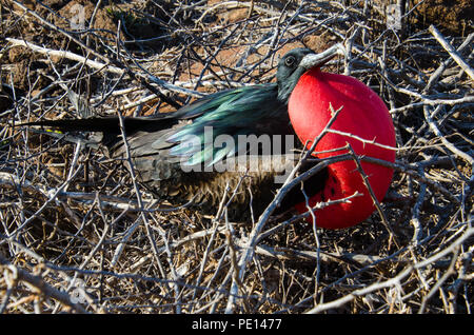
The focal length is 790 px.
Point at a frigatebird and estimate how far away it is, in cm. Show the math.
Pixel: (256, 117)
Endpoints: (25, 123), (392, 139)
Size in the image = sqrt((392 - 25)^2 + (139 - 123)^2) = 367 px
Physical size: about 79.0 cm
Depth = focal length * physical size / size in the image = 790 * 79.0 / 367 = 170.1 cm
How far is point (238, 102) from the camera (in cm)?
175.8
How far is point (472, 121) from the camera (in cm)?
196.7
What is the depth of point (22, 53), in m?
2.403
